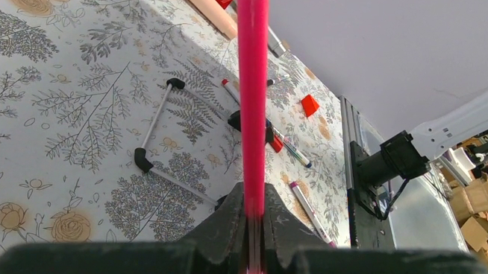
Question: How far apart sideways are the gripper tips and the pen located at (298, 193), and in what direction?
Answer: 59 mm right to line up with the pen located at (298, 193).

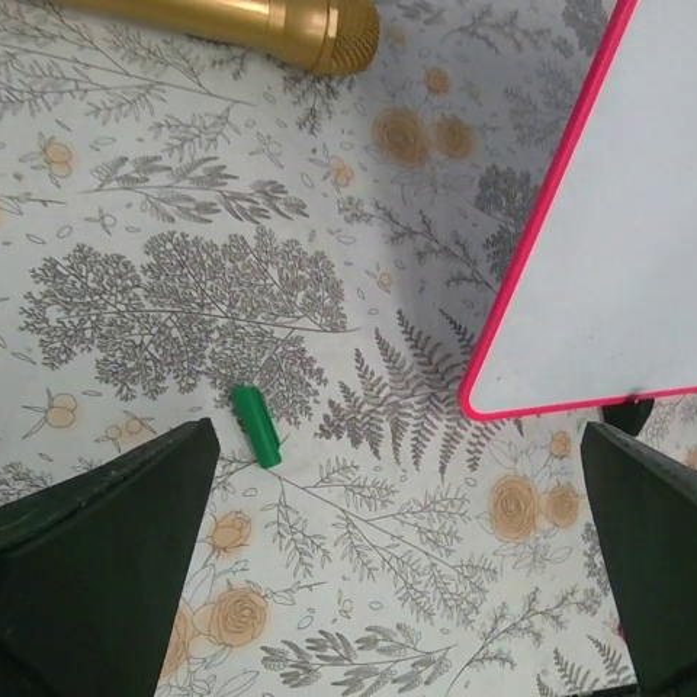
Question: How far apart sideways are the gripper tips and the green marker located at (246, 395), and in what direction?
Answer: 75 mm left to line up with the green marker located at (246, 395).

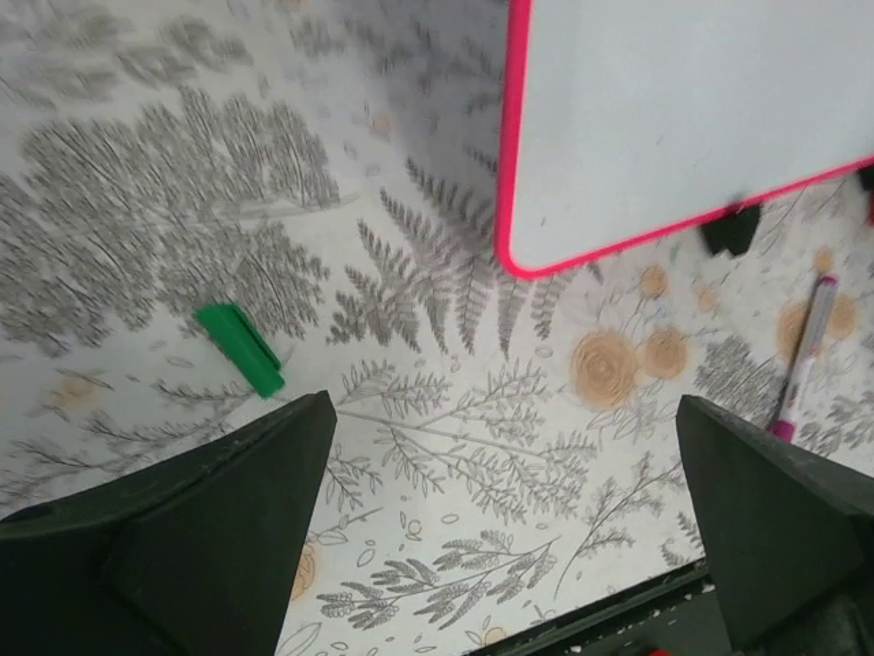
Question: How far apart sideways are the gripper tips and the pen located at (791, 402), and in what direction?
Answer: 170 mm right to line up with the pen located at (791, 402).

